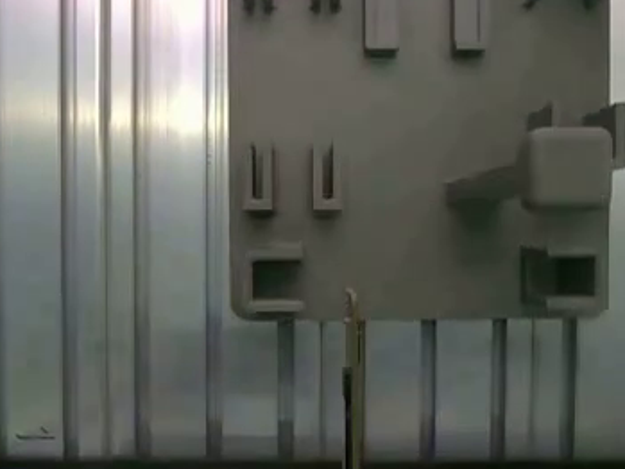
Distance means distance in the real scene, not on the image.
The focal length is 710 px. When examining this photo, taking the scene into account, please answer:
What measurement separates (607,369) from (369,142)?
7.28 inches

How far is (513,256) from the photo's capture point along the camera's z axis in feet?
1.276

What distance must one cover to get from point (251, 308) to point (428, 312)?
10.3 centimetres

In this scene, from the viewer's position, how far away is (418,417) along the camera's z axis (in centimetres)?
39.2

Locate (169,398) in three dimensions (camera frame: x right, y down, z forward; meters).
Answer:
(-0.079, 0.091, 0.389)

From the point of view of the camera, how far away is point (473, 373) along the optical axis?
394mm

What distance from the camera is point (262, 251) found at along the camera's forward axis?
347mm

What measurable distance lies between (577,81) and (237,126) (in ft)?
0.612

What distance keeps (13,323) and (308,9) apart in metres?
0.235

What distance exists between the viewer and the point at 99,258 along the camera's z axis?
390 millimetres

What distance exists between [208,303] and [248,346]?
3.2 cm

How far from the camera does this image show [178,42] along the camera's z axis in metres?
0.392

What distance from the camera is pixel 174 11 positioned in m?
0.392

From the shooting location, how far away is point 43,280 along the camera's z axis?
38.9 centimetres

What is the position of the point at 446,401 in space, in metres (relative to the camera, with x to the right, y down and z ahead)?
(0.075, 0.094, 0.393)

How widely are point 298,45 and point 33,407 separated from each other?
24.6 centimetres

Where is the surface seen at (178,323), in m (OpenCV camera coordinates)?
(-0.074, 0.049, 0.390)

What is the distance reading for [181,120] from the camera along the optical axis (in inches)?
15.41
